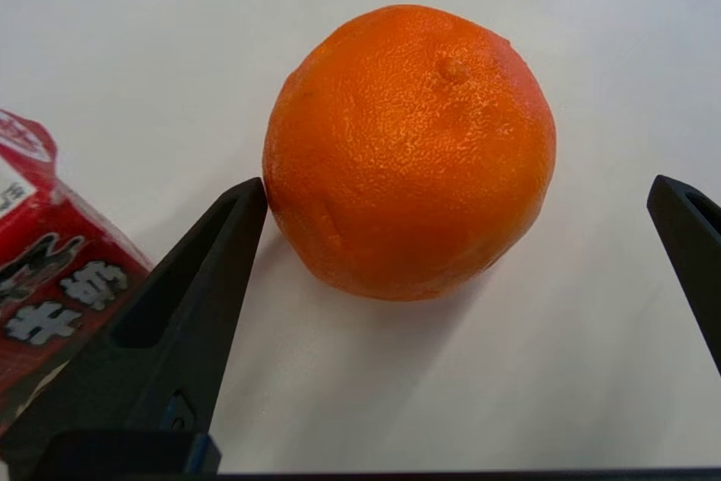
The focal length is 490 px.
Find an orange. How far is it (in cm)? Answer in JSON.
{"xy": [410, 142], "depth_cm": 8.7}
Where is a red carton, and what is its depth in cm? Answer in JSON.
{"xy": [38, 268], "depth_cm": 7.6}
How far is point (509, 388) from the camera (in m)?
0.154
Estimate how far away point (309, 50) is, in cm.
19.0
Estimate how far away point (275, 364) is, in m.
0.145
